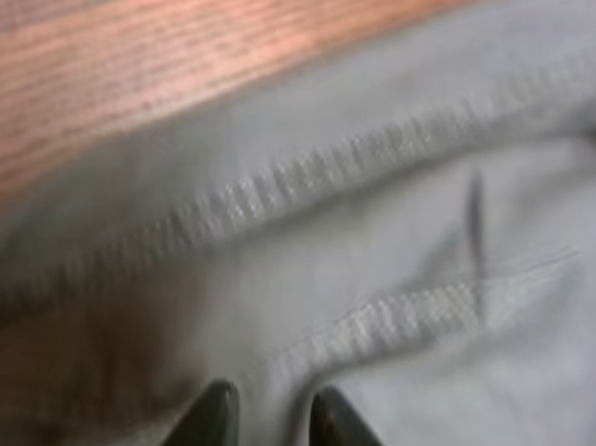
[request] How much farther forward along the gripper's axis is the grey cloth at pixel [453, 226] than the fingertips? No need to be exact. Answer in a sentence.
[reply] Moving straight along its axis, the tool tip reaches the level of the grey cloth after 0.08 m.
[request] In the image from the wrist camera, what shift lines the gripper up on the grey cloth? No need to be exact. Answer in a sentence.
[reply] To point right at the grey cloth, I need to shift 0.06 m to the right and 0.00 m up.
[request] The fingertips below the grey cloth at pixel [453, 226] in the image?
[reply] Yes.
